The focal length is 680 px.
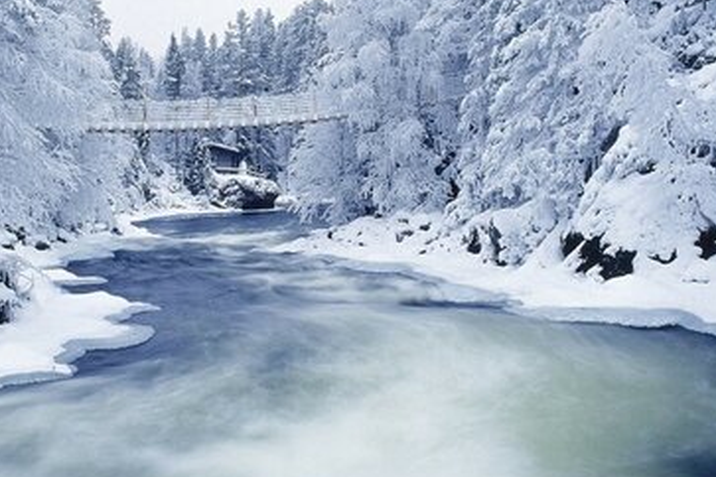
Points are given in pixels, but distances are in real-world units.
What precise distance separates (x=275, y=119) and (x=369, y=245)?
1187cm

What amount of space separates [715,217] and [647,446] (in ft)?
31.4

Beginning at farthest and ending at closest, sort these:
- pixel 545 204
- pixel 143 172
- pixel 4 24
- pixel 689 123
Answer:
pixel 143 172 > pixel 545 204 > pixel 689 123 > pixel 4 24

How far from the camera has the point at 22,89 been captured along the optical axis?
12.7 meters

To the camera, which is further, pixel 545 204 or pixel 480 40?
pixel 480 40

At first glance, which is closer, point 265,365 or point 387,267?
point 265,365

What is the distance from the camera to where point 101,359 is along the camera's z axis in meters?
11.9

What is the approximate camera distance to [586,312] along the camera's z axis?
49.7 feet

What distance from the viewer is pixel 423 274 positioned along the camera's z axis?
21.7 m

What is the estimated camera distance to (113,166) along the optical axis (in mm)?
32400

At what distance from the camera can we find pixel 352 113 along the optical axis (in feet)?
90.7

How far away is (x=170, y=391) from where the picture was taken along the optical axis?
1038cm

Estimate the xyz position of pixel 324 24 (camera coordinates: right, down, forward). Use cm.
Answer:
(-144, -906, 2841)

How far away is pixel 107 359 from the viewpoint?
11942mm

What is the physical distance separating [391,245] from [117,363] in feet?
53.2

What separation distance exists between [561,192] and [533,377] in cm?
1051

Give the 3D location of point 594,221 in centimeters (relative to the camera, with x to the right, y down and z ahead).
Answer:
(596, -45, 1798)

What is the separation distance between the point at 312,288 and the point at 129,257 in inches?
445

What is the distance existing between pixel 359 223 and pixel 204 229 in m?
17.6

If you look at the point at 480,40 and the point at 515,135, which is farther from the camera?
the point at 480,40

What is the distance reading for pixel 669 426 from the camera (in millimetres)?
9007

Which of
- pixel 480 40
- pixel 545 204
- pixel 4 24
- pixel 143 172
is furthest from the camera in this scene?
pixel 143 172

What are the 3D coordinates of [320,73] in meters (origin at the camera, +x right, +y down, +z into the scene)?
(-1.64, -7.07, 28.88)
